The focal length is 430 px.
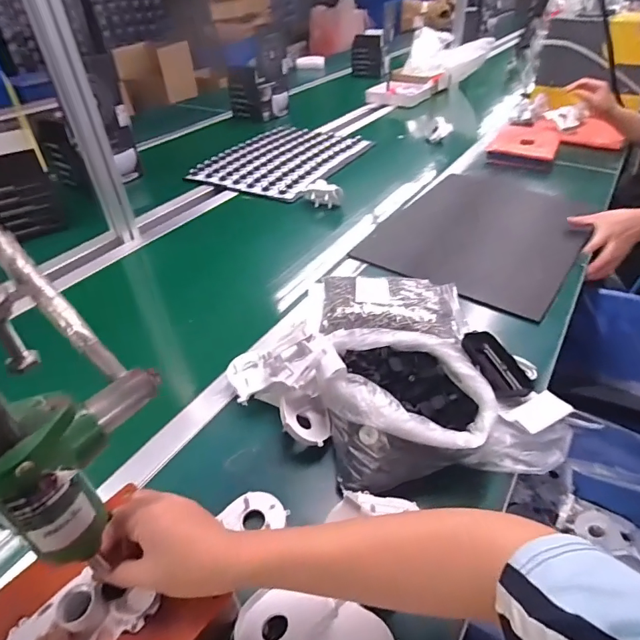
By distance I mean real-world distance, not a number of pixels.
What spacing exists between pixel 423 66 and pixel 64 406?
187.4cm

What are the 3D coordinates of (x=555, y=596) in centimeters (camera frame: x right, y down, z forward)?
(13.4, 15.7, 24.6)

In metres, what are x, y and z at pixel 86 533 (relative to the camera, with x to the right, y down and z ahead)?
(-0.148, 0.135, 0.274)

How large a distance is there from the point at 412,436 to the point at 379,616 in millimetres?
159

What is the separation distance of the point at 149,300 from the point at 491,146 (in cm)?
98.7

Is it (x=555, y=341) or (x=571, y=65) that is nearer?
(x=555, y=341)

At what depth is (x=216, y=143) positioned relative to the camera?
52.07 inches

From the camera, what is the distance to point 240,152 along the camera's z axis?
1.243 meters

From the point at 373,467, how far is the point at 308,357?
0.477 feet

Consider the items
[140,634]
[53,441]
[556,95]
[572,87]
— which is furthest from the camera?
[556,95]

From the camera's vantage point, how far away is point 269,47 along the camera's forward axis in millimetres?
1380

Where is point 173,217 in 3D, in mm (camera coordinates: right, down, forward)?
(-343, -238, 1011)

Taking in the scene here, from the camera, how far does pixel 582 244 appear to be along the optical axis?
0.840 meters

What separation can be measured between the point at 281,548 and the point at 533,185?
106.2 cm

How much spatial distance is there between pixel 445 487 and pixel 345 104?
6.537 feet

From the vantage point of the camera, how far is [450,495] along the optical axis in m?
0.463

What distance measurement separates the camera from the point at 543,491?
0.788 m

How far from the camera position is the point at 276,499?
463 mm

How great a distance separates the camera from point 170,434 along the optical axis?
559 mm

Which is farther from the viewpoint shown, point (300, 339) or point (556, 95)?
point (556, 95)

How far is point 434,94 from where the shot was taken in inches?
67.22

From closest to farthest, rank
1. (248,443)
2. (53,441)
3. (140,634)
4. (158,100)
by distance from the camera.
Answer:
(53,441), (140,634), (248,443), (158,100)

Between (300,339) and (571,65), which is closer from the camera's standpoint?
(300,339)
